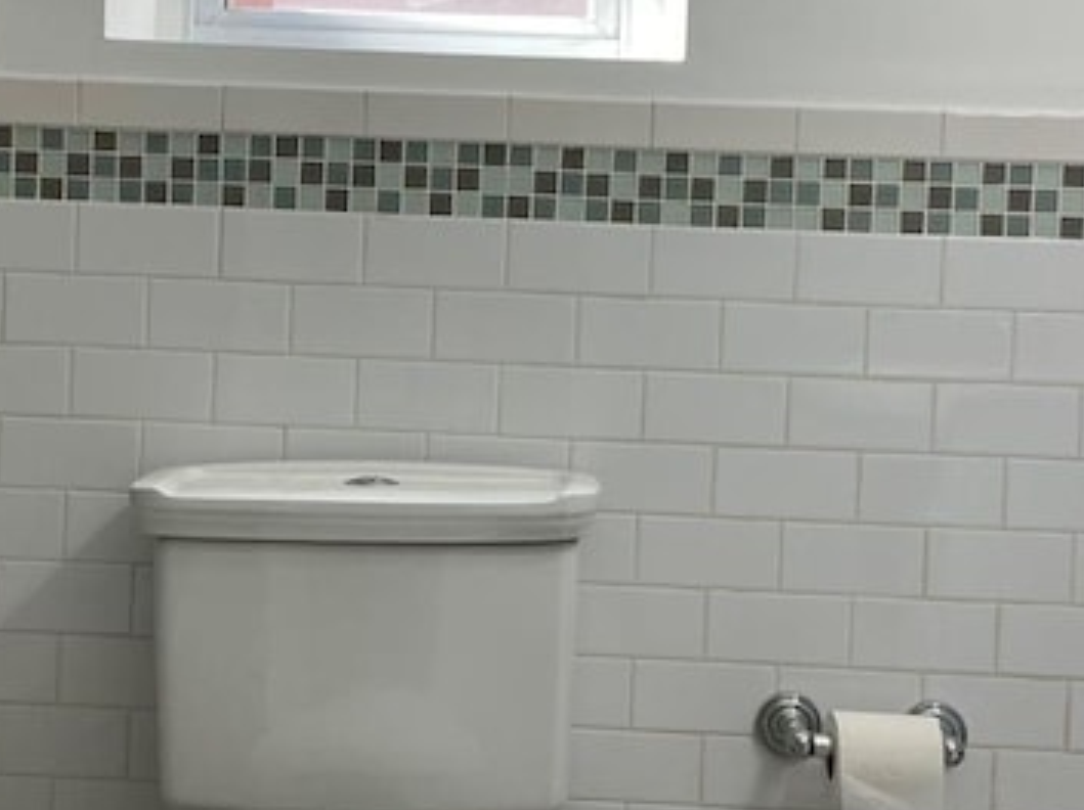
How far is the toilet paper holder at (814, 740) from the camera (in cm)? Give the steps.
Edges: (752, 732), (969, 744)
Real span ≈ 24.5 cm
Apparent span = √((969 - 752)² + (744 - 732)²) = 217 px
Focal length ≈ 1860 px
Depth = focal length × real span / apparent span = 1860 × 24.5 / 217 = 210.0 cm
